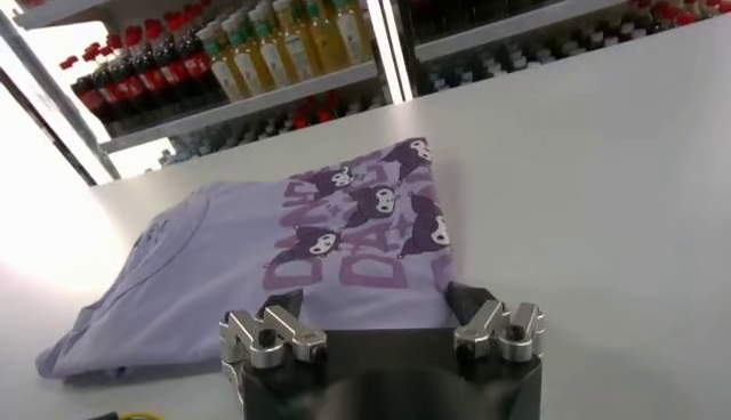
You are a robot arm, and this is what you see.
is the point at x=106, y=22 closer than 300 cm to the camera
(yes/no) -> Yes.
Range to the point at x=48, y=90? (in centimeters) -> The point at x=48, y=90 sits about 173.0 cm away.
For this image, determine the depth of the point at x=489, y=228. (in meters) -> Depth: 0.260 m.
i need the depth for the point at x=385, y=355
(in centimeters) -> It's 15.8 cm away.
